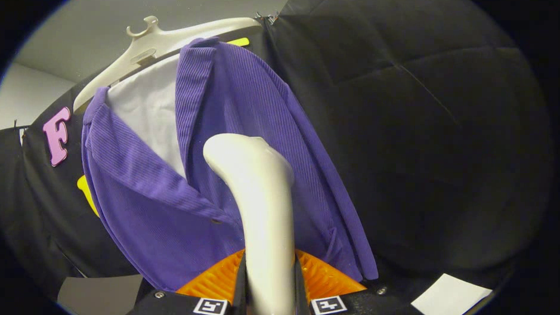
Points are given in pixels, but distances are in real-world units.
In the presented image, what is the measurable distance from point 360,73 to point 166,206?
75.1 centimetres

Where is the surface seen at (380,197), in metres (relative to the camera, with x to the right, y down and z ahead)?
(0.426, 0.185, 0.733)

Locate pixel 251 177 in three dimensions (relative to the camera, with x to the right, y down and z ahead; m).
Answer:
(-0.018, 0.014, 0.122)

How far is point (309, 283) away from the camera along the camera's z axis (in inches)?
3.37

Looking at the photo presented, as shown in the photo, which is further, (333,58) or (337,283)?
(333,58)

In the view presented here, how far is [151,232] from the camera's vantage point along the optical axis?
202 mm

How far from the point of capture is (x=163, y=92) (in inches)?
8.09

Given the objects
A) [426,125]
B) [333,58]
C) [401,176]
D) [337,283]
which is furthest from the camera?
[333,58]

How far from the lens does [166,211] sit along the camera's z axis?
0.202 metres

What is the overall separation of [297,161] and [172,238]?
196 mm

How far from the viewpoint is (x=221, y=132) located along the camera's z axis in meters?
0.203

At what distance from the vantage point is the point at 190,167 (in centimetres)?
20.2

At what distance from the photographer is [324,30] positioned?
663mm

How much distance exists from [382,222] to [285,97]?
0.814m

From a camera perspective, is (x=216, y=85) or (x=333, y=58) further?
(x=333, y=58)

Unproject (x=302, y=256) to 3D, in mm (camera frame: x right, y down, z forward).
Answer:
(16, 78, 118)

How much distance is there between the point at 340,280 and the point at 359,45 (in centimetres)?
78.3

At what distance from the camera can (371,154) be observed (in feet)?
2.374

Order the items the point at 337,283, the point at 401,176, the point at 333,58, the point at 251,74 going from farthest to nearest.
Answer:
the point at 333,58, the point at 401,176, the point at 251,74, the point at 337,283

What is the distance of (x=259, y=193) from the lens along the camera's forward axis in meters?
0.118

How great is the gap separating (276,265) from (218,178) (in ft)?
0.445

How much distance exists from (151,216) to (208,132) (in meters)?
0.147

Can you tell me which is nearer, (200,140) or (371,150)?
(200,140)
